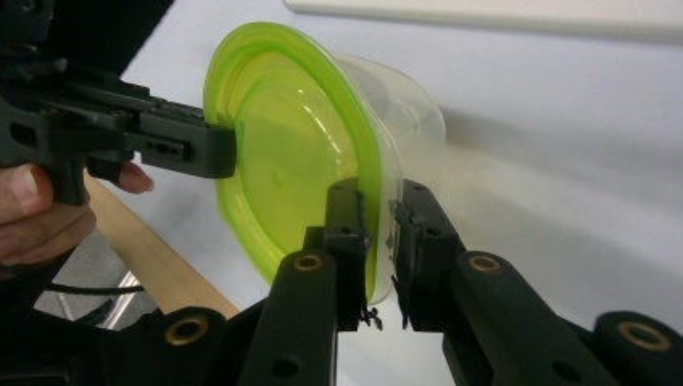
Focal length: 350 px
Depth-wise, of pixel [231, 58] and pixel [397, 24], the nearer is pixel [231, 58].
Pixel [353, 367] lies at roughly 17.9cm from the camera.
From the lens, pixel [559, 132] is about 17.4cm away.
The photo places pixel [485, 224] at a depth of 17.4cm.
